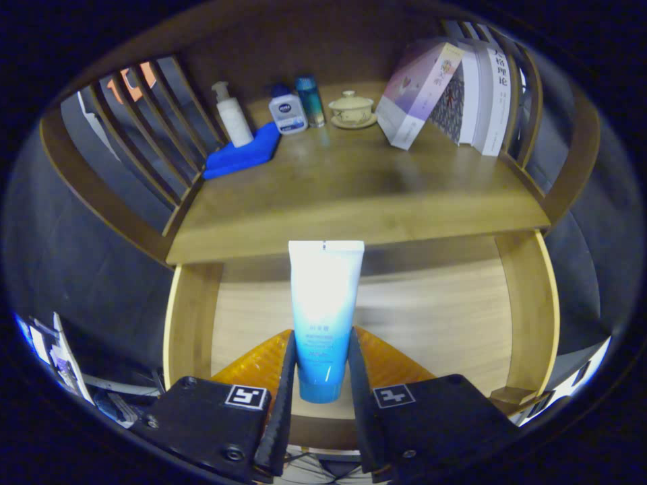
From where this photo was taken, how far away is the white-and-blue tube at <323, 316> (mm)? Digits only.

117

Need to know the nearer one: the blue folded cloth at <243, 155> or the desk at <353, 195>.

desk

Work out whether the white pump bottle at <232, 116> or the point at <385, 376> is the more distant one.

white pump bottle at <232, 116>

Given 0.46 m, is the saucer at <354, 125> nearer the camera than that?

yes

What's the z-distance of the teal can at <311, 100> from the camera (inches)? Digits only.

12.7

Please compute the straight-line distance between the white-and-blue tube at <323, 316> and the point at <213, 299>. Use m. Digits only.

0.287

